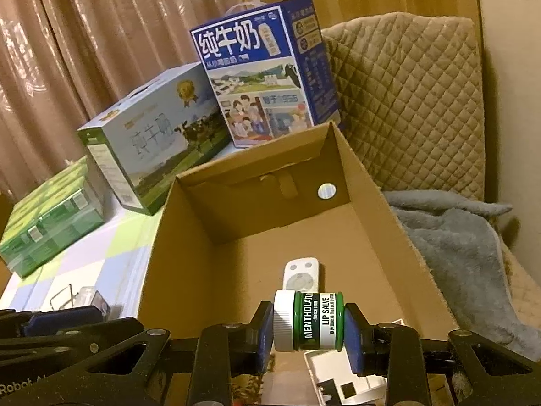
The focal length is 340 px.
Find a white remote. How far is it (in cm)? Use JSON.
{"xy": [302, 271], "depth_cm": 39.5}
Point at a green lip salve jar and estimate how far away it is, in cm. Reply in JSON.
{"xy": [309, 320], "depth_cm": 13.0}
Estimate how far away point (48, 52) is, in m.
1.099
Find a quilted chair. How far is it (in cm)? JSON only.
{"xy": [410, 94], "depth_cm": 68.0}
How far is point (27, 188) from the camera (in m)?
1.466
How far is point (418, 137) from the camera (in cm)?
73.4
